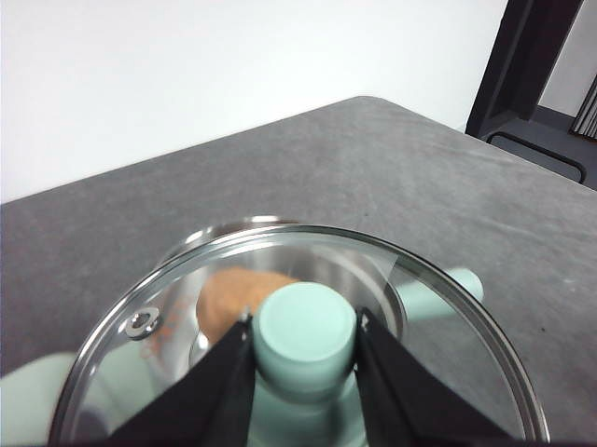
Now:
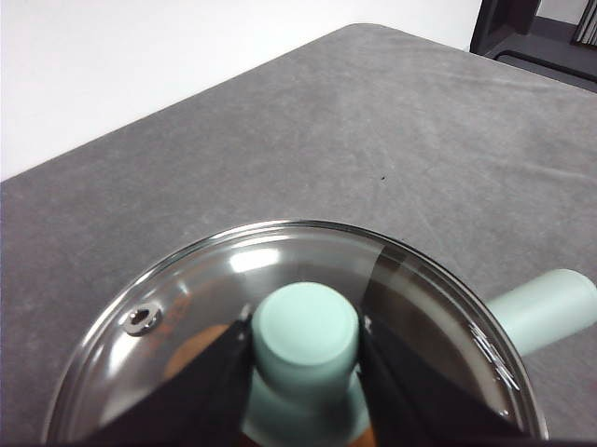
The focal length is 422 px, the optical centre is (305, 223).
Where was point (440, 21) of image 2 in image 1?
[438, 101]
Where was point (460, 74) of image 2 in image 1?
[441, 145]
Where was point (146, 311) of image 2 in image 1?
moved
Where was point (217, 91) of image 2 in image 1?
[243, 135]
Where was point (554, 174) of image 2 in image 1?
[503, 228]
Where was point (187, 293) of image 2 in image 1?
moved
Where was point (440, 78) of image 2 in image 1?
[425, 146]
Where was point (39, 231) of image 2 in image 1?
[96, 221]
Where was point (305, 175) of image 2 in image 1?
[305, 205]
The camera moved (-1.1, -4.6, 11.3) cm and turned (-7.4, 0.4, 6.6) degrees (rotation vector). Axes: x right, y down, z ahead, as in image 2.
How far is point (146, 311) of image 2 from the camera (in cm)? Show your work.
In image 1: it moved, so can't triangulate
Depth by eye ≈ 17.2 cm
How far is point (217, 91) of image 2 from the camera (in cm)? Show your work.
In image 1: (243, 135)
Lens distortion: small
With the camera's turn undone = (243, 135) rotated by (7.4, -0.4, -6.6) degrees = (224, 85)
Shift in x = 224 - 217 = 7 px, too small to triangulate
Depth by eye ≈ 57.5 cm
